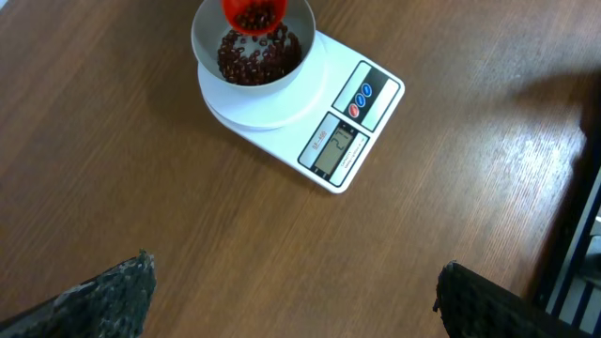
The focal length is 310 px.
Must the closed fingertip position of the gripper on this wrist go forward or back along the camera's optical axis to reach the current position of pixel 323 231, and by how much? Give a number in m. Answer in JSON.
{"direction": "forward", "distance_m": 0.243}

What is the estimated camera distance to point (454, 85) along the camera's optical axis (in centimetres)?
36.6

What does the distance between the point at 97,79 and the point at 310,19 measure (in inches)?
11.22

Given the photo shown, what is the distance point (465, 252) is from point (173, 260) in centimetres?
32.1

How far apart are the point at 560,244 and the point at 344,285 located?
23.5 cm

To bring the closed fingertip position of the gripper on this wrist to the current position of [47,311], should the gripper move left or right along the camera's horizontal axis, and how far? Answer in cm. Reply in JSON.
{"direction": "left", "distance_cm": 5.0}

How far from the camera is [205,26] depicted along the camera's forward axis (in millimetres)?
310

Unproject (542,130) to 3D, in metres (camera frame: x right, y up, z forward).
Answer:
(0.282, 0.045, 0.352)

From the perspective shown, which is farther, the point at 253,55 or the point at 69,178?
the point at 69,178

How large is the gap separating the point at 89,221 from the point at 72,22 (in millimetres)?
269

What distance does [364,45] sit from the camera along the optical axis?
37.9cm

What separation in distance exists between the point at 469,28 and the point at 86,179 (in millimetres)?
503

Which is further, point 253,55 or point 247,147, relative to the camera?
point 247,147

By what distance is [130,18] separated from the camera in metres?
0.401

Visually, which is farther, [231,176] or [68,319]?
[231,176]

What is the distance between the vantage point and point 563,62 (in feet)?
1.205

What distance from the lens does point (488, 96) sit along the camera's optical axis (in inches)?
14.25

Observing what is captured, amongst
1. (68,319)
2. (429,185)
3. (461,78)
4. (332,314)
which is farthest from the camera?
(461,78)

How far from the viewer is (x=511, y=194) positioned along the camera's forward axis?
0.339 meters

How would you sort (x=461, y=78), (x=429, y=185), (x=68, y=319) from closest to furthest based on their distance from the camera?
(x=68, y=319)
(x=429, y=185)
(x=461, y=78)

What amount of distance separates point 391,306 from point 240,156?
9.20 inches

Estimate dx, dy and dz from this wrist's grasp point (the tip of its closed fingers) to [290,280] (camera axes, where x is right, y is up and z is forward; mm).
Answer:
(-10, -86, 234)

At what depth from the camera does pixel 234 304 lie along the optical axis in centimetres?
32.6

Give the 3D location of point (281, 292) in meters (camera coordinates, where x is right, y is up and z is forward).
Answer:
(-0.021, -0.132, 0.327)

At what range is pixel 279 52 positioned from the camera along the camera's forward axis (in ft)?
1.084

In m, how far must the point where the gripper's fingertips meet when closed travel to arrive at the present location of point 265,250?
0.250

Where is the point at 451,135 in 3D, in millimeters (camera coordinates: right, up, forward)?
(175, 40, 354)
